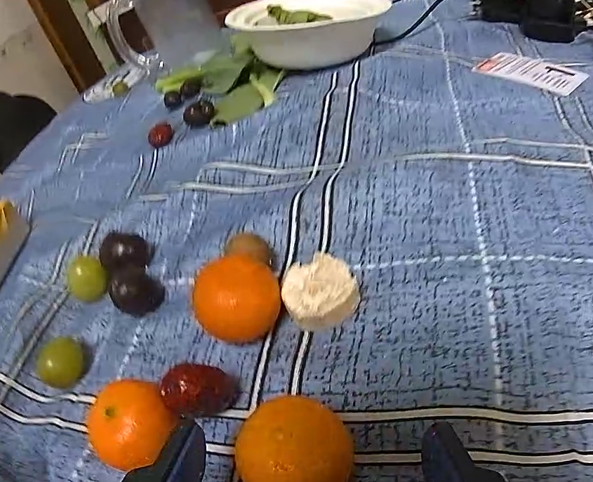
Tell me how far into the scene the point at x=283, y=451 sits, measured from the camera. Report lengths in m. 0.104 metres.
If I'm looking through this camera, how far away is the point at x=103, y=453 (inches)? 5.0 inches.
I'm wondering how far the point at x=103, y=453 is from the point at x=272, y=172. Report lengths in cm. 17.9 centimetres.
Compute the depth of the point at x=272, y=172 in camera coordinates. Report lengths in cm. 25.5 centimetres.
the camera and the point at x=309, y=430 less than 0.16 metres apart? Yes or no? Yes.
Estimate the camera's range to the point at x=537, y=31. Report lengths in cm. 32.9 centimetres.
